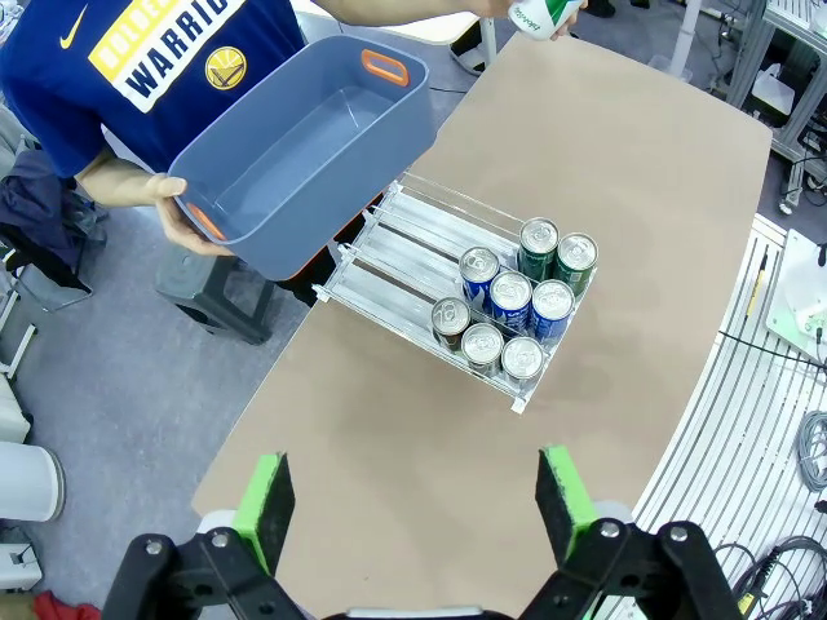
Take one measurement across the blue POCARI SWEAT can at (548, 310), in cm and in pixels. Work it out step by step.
Actual size ≈ 4.8 cm
Opposite edges: (532, 309), (571, 313)
Size in the image = sqrt((571 - 532)^2 + (313 - 309)^2) = 39 px
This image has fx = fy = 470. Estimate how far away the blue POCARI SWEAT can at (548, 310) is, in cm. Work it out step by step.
Depth = focal length * actual size / size in the image = 470 * 4.8 / 39 = 57.8 cm
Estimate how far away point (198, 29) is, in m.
0.480
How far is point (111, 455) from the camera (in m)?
1.713
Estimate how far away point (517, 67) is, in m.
0.843
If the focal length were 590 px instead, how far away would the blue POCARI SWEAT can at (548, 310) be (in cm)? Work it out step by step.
Depth = focal length * actual size / size in the image = 590 * 4.8 / 39 = 72.6 cm
